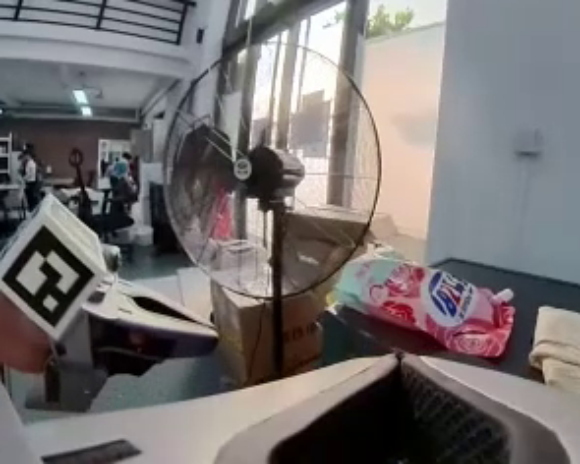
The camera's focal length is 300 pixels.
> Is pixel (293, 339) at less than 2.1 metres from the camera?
Yes.
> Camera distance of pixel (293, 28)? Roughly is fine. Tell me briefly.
The range from the camera to pixel (293, 28) is 246 centimetres.
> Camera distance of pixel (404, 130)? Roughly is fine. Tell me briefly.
The camera sees pixel (404, 130) at a depth of 158 centimetres.
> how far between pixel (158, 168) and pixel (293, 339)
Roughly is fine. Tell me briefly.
The real-world distance between pixel (158, 168) and pixel (293, 339) is approximately 388 centimetres.
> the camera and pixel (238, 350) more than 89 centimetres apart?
Yes.
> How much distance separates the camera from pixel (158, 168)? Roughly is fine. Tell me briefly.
Pixel (158, 168) is at a depth of 451 centimetres.
